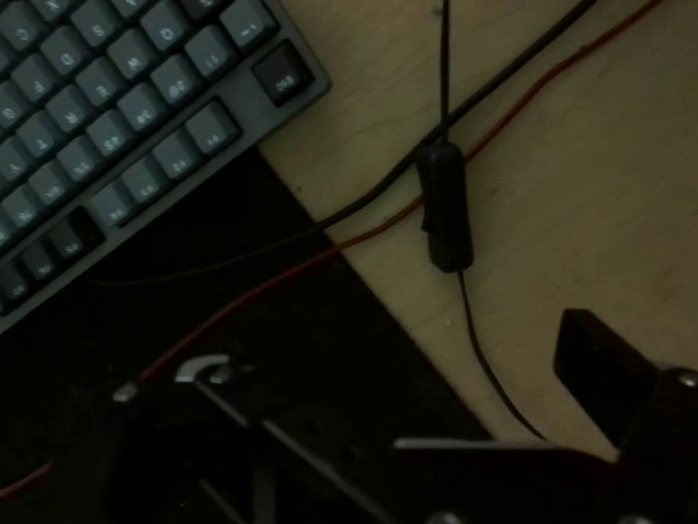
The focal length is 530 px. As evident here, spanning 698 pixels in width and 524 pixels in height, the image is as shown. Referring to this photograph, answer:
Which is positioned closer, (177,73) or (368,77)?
(177,73)

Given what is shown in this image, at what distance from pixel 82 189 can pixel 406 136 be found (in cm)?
15.2

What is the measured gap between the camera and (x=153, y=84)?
0.22 meters

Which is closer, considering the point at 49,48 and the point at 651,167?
the point at 49,48

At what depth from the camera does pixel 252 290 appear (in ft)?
0.92

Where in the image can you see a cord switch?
(447, 207)

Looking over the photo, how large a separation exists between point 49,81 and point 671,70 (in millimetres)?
266

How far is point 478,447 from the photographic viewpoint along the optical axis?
99 millimetres

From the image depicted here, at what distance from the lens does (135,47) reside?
0.706 ft

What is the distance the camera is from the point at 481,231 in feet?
0.87

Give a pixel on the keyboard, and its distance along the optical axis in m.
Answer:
(34,124), 0.227 m

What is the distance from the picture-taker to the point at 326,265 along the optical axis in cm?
27.6

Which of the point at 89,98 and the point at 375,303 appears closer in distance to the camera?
the point at 89,98

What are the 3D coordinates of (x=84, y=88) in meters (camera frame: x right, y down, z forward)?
(-0.112, -0.074, 0.221)

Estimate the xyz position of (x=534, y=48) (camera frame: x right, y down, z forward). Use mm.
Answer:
(79, -92, 235)

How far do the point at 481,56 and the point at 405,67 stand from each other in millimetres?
33

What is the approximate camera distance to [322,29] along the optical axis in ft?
0.78

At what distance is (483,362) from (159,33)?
221mm

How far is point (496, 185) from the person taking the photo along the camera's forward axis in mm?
258
